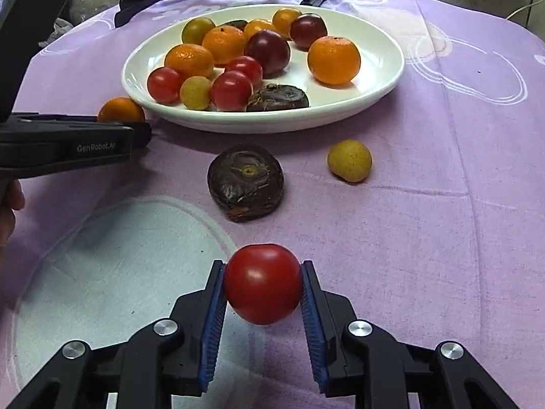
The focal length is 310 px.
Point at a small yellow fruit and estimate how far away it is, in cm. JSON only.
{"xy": [351, 159], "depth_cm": 17.5}
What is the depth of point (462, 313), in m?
0.123
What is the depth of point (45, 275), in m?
0.153
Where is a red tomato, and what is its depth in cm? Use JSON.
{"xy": [263, 283], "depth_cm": 10.2}
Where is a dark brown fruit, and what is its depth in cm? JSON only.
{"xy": [246, 181], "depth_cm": 16.5}
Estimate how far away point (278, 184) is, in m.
0.170
